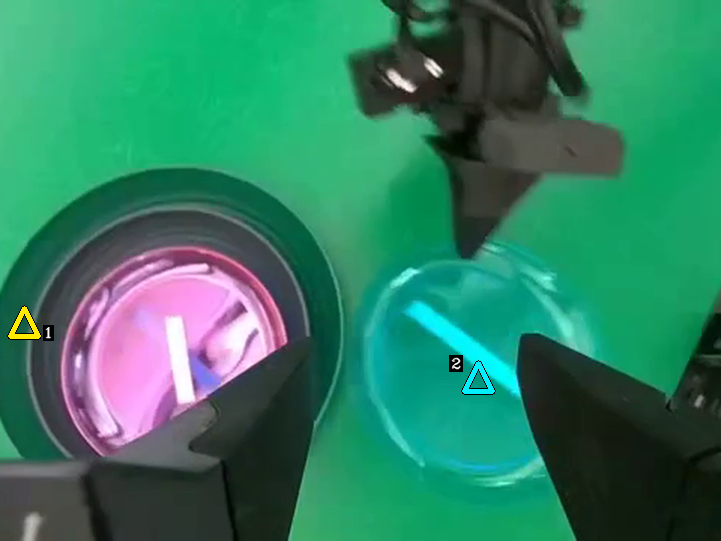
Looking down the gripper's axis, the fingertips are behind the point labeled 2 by two hundred sixteen millimetres.
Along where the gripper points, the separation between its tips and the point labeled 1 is two hundred twelve millimetres.
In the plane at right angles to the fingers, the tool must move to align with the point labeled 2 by seventy millimetres to the right and one hundred thirty-eight millimetres down.
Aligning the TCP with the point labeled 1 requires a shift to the left.
